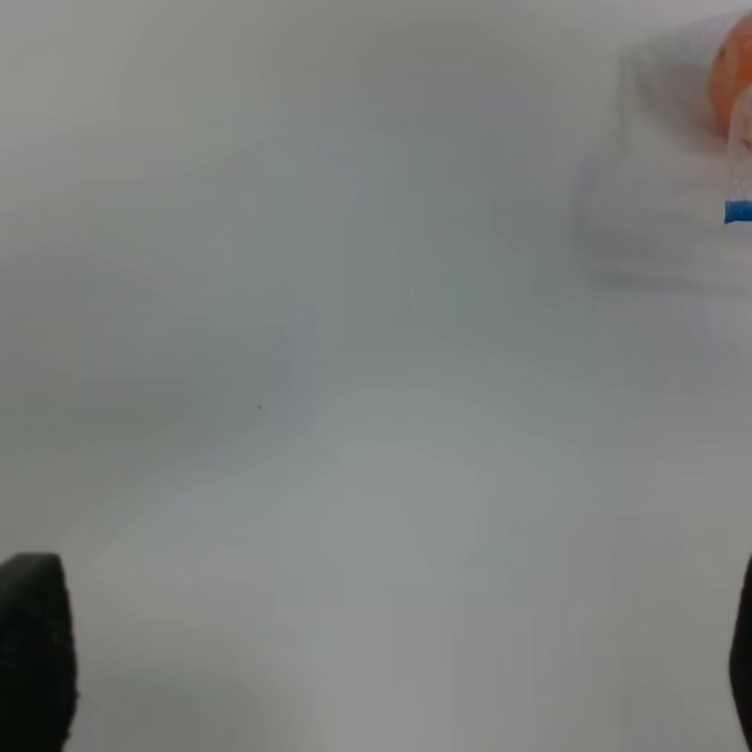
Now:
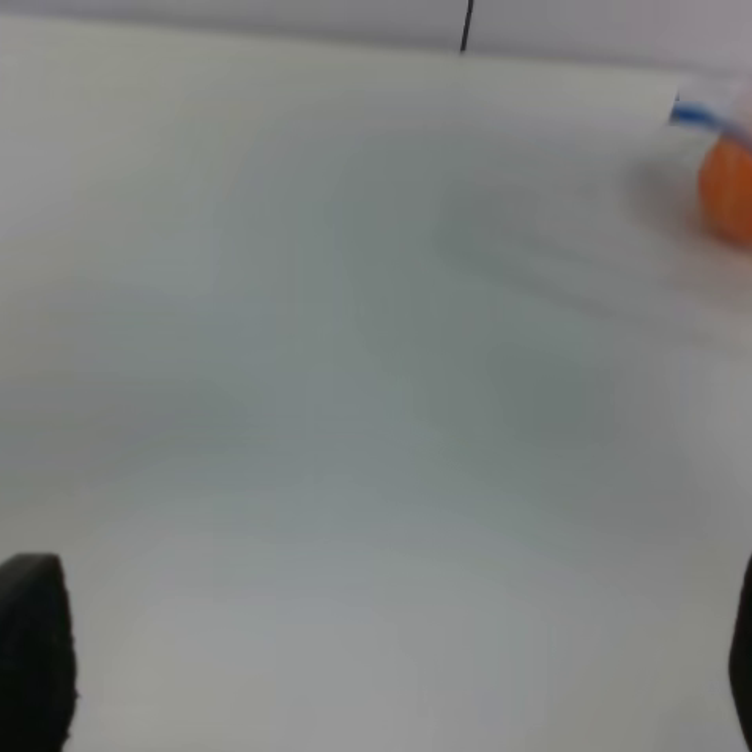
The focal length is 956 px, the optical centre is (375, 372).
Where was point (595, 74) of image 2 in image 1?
out of view
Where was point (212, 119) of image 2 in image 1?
out of view
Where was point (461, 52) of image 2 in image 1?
out of view
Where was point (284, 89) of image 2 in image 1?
out of view
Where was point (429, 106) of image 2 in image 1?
out of view
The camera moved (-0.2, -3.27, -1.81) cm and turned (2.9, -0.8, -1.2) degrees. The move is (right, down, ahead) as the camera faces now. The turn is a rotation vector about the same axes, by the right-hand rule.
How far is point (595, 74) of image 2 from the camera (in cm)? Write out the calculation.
Same point in image 1: out of view, so can't triangulate
Estimated depth: about 58.5 cm
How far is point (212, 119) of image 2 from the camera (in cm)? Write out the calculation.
Same point in image 1: out of view, so can't triangulate
Estimated depth: about 52.1 cm
